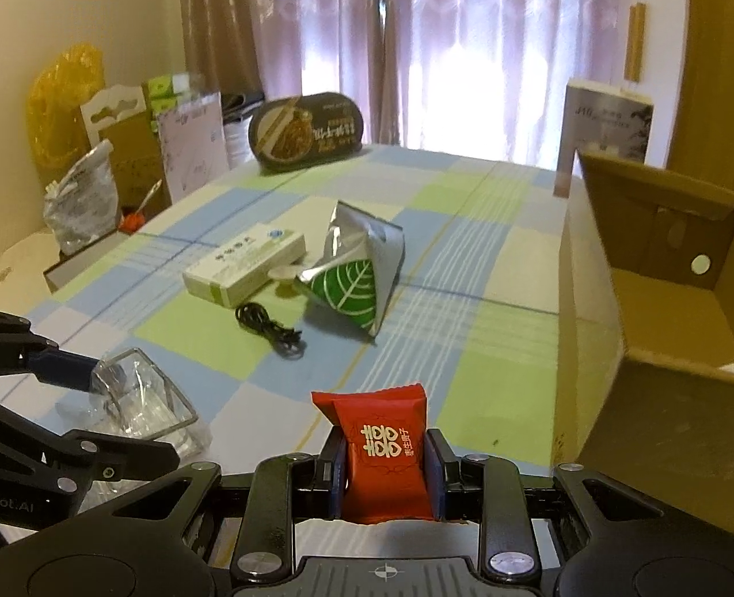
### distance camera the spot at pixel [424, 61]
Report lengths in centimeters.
139.6cm

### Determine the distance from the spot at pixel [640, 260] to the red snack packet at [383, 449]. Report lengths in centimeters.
42.6cm

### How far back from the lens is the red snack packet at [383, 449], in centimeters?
13.0cm

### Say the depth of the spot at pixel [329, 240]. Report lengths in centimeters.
44.8cm

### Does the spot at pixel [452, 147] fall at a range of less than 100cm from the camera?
no

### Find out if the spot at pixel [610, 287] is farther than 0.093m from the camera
yes

